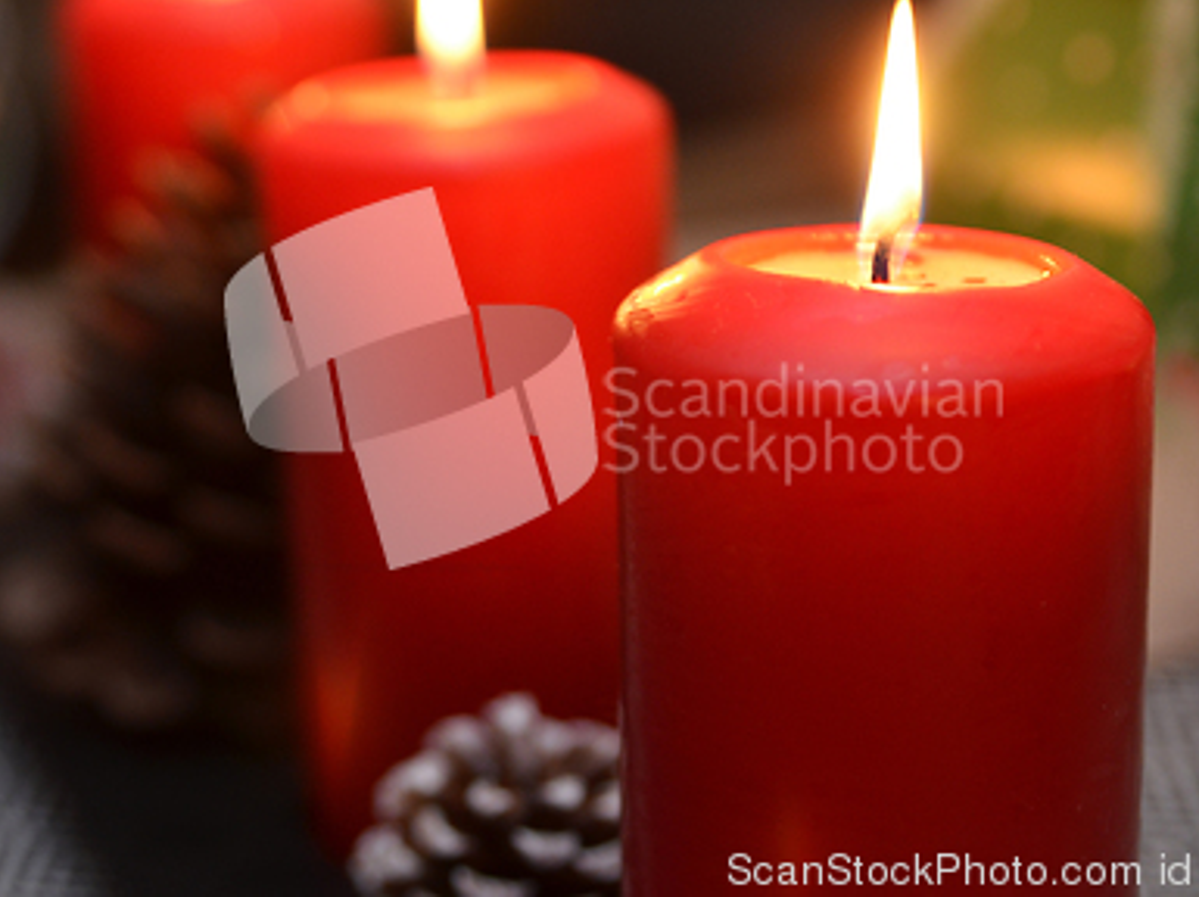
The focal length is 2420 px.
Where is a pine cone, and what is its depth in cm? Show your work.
Location: (157, 487)
Edge pixels: (144, 730), (175, 157)
Size in pixels = √((175 - 144)² + (730 - 157)²) = 574 px
Physical size ≈ 9.3 cm
Depth = focal length · physical size / size in pixels = 2420 · 9.3 / 574 = 39.2 cm
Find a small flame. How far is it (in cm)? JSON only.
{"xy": [895, 154], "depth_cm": 28.0}
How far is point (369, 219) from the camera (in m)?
0.320
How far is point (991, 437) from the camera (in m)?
0.256
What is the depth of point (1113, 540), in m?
0.266
